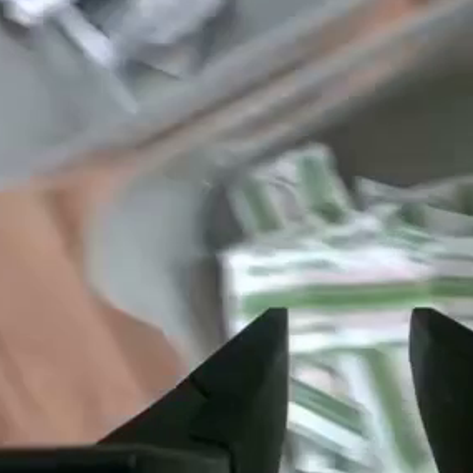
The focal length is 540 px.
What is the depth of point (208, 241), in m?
0.188
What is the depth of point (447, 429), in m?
0.086
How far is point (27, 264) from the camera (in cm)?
21.1
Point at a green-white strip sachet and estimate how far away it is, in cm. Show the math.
Pixel: (289, 193)
Edge pixels: (234, 213), (339, 178)
Size in the image = √((339 - 234)² + (213 - 178)²) = 111 px
Actual size ≈ 3.5 cm
Distance = focal length × actual size / size in the image = 540 × 3.5 / 111 = 17.0 cm
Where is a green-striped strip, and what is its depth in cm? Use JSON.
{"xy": [322, 404], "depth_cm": 16.2}
